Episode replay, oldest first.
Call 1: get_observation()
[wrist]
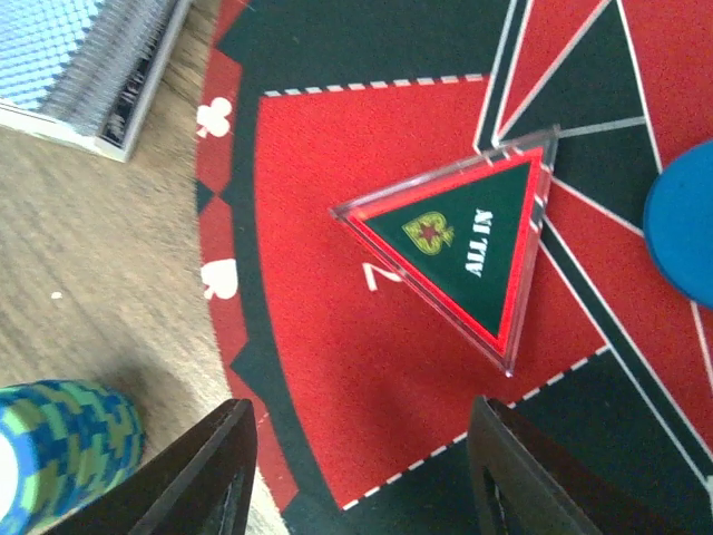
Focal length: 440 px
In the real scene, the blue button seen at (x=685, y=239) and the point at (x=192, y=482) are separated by 5.1in, point to point.
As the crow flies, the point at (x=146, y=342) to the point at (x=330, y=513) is 3.3in.
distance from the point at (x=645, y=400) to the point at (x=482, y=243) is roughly 2.3in
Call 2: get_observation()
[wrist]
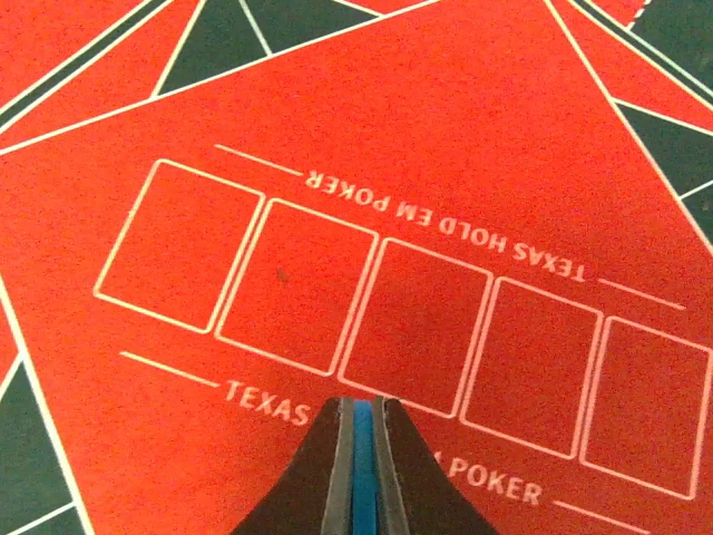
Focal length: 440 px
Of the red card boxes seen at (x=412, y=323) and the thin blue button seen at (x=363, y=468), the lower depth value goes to the thin blue button.
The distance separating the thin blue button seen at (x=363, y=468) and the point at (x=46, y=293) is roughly 4.1in.
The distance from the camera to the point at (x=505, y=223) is 5.5in.
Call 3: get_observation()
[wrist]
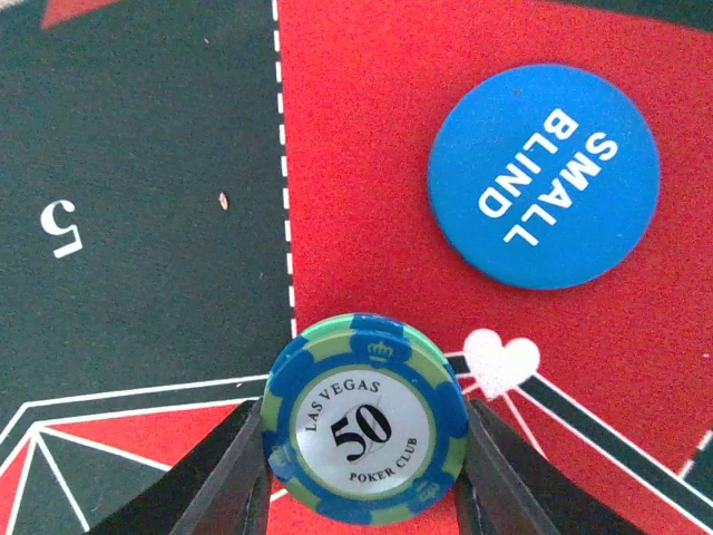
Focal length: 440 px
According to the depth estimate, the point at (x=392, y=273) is 3.9in from the camera.
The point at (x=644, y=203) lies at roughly 3.6in from the camera.
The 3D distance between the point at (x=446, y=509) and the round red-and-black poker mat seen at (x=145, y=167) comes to 4.2in.
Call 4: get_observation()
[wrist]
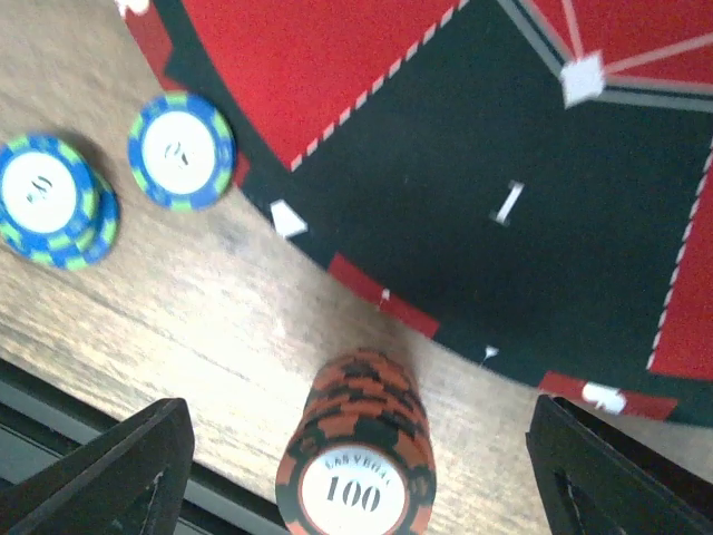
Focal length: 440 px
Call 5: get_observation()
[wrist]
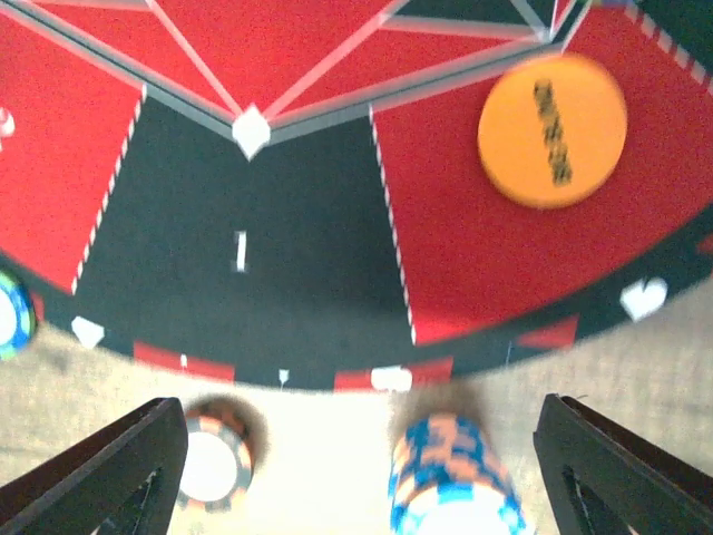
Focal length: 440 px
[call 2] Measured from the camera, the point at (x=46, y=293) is 4.8in away.
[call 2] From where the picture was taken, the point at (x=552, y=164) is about 5.7in away.
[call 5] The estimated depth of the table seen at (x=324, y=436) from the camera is 7.0in.
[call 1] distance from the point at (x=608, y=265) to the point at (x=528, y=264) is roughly 0.8in
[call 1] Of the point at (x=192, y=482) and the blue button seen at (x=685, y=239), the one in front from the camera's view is the point at (x=192, y=482).
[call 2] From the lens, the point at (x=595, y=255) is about 5.5in away.
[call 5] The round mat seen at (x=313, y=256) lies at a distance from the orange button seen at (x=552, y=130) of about 3.7in.
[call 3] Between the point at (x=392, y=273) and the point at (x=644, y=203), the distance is 2.2in.
